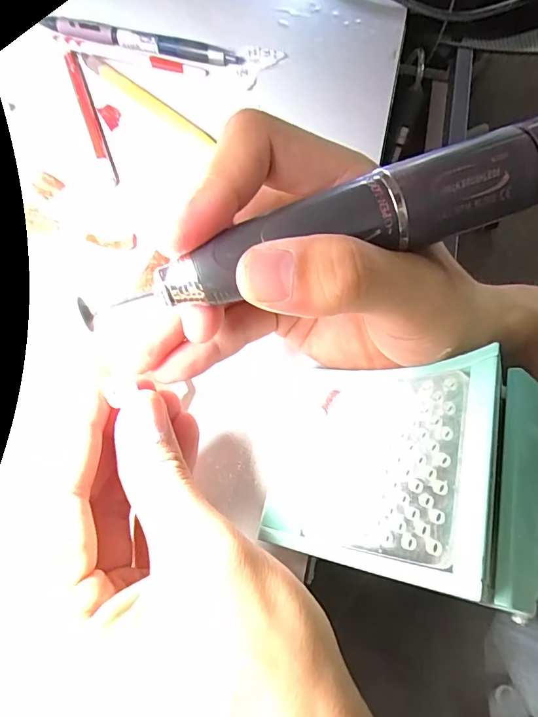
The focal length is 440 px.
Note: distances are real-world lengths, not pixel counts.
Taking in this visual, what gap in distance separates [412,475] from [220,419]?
89 millimetres

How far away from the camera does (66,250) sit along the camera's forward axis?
0.244 m

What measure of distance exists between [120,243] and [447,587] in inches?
8.56

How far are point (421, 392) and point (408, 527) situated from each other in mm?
47

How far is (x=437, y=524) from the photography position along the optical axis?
13.6 cm

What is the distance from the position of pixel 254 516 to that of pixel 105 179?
0.669 feet

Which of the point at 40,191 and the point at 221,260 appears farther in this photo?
the point at 40,191

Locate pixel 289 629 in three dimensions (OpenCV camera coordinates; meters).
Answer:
(0.006, 0.073, 0.119)

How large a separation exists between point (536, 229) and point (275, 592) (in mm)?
1634

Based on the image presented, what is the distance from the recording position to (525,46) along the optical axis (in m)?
0.961

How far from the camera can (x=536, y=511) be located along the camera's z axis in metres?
0.160

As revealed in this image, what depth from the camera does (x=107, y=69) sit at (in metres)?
0.296

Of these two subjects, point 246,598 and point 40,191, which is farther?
point 40,191

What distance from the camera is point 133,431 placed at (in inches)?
5.80

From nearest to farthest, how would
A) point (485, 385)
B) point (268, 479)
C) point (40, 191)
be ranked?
point (485, 385) → point (268, 479) → point (40, 191)

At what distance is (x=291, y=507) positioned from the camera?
0.597 ft

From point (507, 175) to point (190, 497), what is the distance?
135mm

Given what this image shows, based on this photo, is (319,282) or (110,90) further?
(110,90)

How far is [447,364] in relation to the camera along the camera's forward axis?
0.157 m

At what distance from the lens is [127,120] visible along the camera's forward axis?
0.923 ft

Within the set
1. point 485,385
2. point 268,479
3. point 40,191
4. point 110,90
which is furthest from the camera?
point 110,90

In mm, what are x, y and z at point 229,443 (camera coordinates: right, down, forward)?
(-18, 38, 199)

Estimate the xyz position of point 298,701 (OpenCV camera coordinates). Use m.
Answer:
(0.007, 0.087, 0.112)
